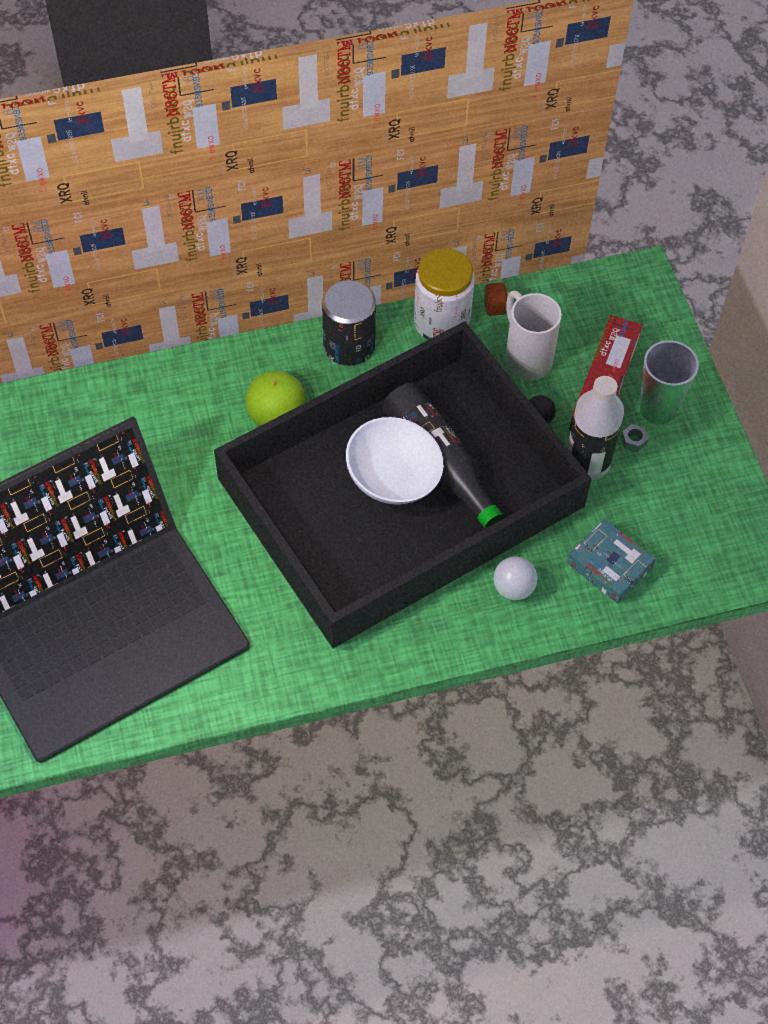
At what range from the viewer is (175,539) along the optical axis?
2204mm

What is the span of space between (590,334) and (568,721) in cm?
84.4

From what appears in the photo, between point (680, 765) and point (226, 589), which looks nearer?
point (226, 589)

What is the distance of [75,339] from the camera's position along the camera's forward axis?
2.728 m

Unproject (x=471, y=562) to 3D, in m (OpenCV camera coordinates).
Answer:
(0.115, 0.066, 2.179)

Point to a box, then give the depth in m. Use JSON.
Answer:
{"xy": [610, 561], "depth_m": 2.179}

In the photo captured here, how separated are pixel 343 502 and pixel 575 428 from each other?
327 mm

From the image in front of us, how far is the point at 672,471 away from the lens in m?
2.283

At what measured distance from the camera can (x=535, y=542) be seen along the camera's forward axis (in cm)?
222.4

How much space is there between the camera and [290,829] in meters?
2.851

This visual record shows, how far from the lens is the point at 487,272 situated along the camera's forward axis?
2.872 metres

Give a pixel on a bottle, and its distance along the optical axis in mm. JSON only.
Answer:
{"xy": [451, 449], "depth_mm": 2221}

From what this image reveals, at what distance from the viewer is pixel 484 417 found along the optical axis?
91.26 inches

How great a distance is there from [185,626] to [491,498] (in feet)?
1.471

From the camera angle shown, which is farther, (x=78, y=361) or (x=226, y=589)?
(x=78, y=361)

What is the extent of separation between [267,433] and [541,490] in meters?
0.379

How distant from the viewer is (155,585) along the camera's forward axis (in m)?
2.170

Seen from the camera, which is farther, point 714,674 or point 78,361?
point 714,674

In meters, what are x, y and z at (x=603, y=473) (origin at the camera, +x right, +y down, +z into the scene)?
(0.300, -0.053, 2.270)
